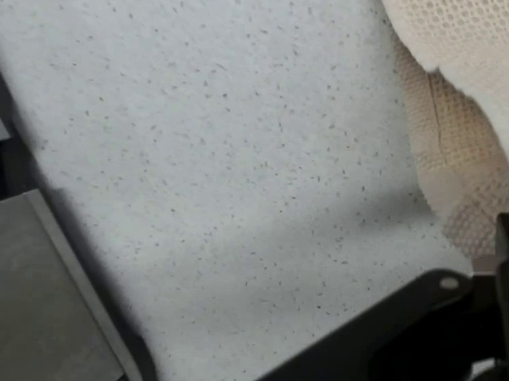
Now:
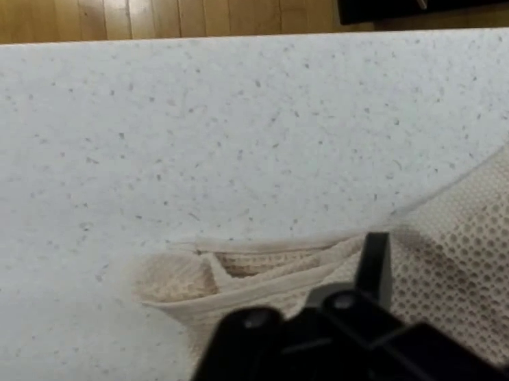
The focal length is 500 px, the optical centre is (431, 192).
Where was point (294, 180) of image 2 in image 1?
out of view
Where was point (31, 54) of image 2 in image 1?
out of view
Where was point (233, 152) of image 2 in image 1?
out of view
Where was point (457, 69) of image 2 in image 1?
out of view
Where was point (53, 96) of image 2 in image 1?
out of view
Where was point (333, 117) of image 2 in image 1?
out of view
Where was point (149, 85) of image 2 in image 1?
out of view
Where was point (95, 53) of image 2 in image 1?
out of view
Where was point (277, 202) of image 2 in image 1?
out of view
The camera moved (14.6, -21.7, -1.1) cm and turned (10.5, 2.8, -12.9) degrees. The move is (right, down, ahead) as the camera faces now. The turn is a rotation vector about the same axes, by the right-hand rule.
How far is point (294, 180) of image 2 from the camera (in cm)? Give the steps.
Match in image 1: out of view, so can't triangulate
Depth by eye ≈ 25.3 cm
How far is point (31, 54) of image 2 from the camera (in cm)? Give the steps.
Match in image 1: out of view, so can't triangulate
Depth by eye ≈ 25.6 cm
